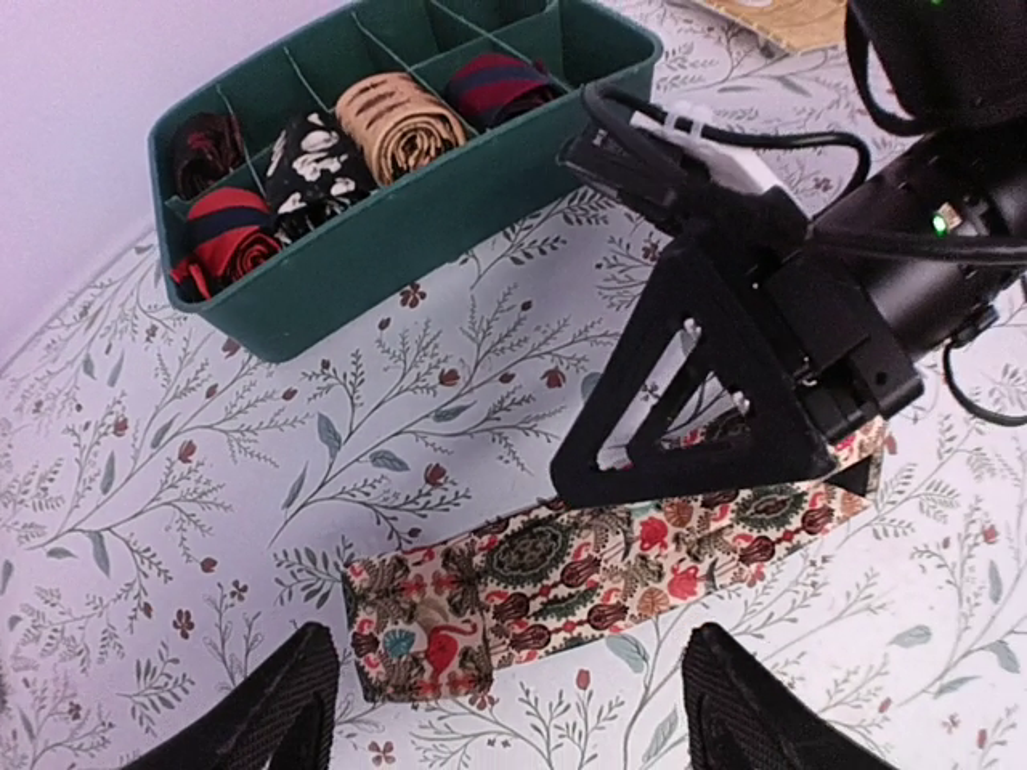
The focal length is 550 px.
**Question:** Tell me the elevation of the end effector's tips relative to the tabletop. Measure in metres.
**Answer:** 0.150 m

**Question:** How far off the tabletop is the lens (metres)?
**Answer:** 0.255 m

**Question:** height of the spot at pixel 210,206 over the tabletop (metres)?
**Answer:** 0.079 m

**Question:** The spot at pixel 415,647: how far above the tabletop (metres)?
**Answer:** 0.057 m

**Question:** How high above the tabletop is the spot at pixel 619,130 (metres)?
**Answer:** 0.129 m

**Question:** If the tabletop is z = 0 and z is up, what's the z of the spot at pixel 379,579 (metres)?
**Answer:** 0.056 m

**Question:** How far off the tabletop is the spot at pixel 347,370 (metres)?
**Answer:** 0.000 m

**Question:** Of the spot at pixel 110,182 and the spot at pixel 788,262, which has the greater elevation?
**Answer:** the spot at pixel 788,262

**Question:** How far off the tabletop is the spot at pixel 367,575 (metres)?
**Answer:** 0.054 m

